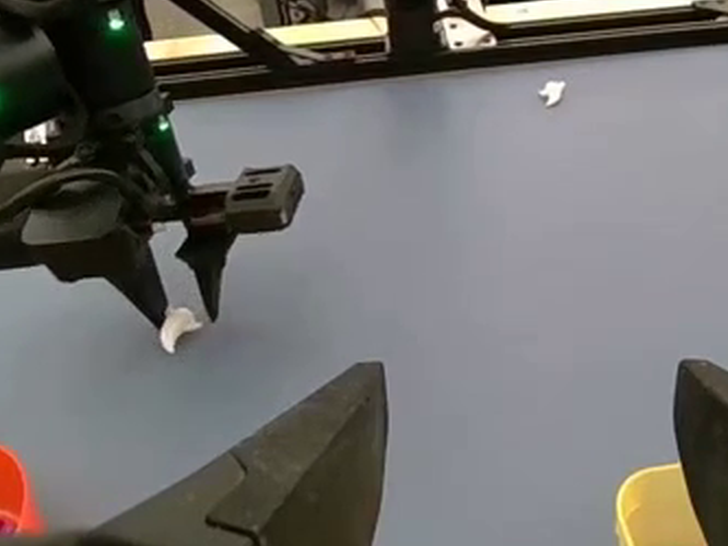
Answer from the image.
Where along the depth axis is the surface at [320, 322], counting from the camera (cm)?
47.5 cm.
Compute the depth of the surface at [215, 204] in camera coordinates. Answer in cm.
41.8 cm.
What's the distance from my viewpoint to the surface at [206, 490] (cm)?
6.8 cm.
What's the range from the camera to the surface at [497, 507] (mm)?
346 mm.
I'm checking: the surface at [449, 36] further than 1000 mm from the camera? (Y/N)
N.
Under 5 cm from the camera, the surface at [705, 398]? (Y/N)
N.
